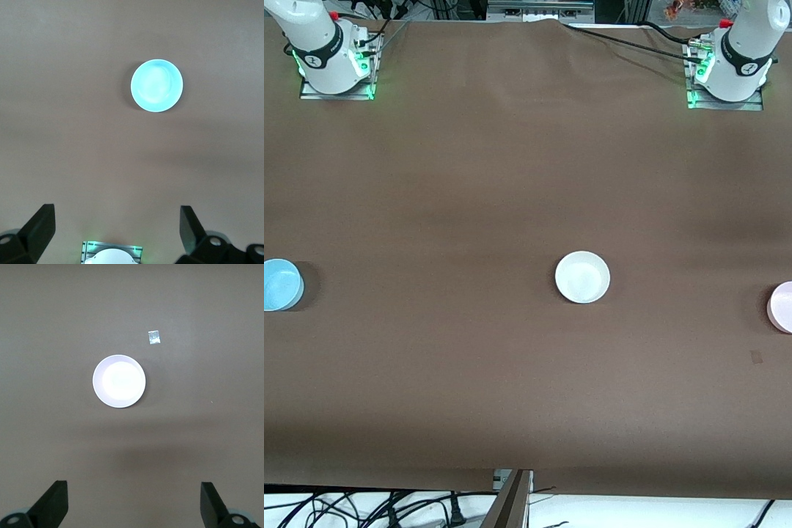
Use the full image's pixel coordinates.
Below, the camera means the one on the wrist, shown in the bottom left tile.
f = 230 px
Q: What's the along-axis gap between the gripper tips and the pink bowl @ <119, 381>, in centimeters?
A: 39.3
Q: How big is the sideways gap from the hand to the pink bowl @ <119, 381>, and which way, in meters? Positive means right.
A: -0.063
